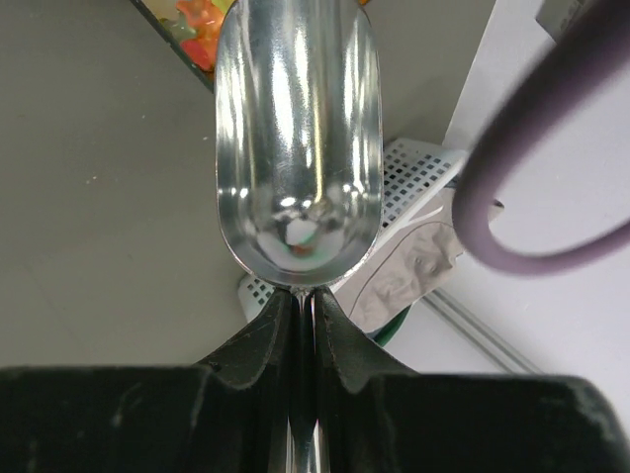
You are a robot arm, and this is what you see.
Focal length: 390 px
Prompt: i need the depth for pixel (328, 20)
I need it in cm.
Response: 10.3

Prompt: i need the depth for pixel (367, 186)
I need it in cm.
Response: 11.8

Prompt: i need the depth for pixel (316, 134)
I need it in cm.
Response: 11.2

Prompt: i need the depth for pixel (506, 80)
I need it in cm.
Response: 47.7

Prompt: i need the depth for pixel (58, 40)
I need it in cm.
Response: 20.5

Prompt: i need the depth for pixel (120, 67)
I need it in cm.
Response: 23.2

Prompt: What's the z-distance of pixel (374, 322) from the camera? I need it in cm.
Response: 53.0

